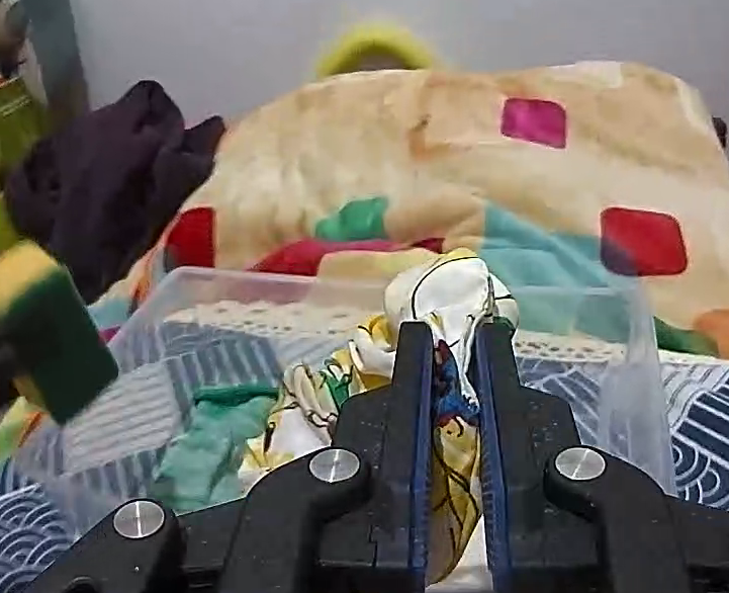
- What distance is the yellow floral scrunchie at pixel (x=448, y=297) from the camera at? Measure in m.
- 0.140 m
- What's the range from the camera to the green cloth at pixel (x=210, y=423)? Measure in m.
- 0.312 m
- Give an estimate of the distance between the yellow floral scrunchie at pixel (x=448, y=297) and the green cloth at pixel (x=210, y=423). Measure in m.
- 0.209 m
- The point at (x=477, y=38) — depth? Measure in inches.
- 56.9 in
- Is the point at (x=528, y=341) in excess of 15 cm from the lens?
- yes
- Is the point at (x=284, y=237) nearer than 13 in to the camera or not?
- no
